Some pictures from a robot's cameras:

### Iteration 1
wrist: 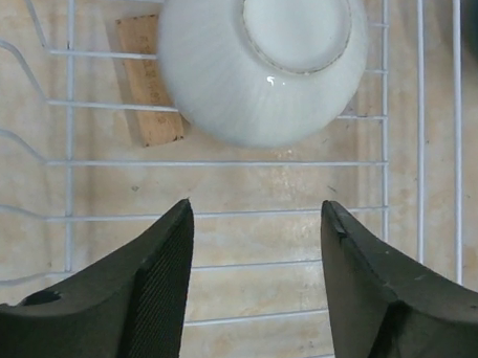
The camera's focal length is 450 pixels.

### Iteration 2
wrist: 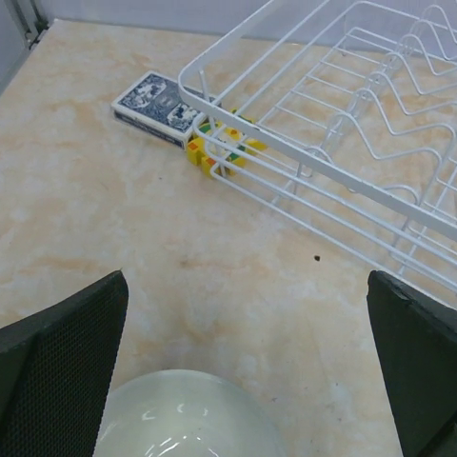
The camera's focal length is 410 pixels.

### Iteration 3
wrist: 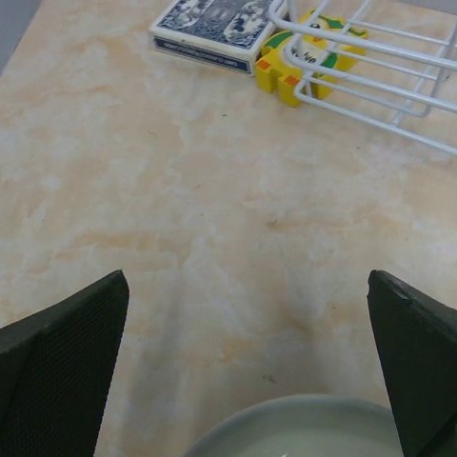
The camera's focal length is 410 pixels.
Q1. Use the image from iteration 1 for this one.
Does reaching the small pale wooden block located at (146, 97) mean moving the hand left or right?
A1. left

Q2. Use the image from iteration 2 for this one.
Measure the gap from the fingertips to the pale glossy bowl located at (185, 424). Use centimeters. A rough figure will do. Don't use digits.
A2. twelve centimetres

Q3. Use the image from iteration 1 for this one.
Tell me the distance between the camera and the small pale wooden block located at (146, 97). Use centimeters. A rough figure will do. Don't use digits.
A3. twenty-six centimetres

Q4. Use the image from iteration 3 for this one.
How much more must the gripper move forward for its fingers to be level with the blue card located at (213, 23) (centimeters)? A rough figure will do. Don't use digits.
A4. twenty-two centimetres

